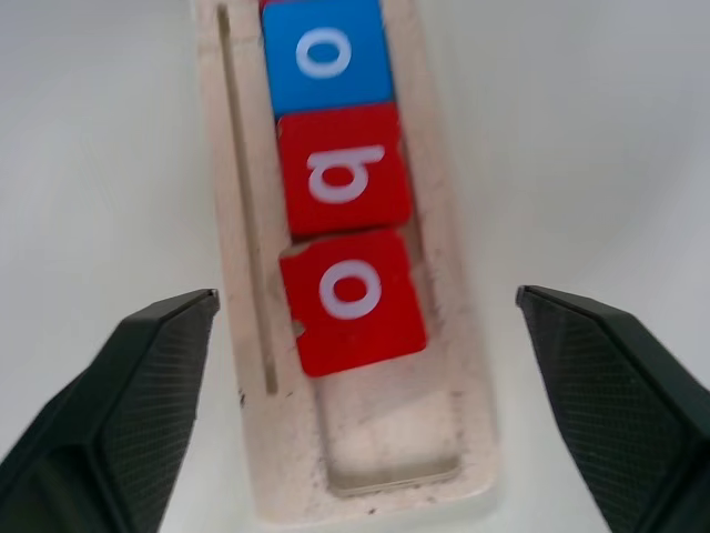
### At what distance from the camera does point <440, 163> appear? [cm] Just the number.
11.4

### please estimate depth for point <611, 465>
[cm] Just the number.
6.8

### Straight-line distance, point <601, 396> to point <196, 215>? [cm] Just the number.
10.3

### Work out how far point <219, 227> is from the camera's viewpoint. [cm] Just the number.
11.3

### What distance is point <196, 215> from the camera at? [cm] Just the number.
12.0

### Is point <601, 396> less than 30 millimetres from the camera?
No.

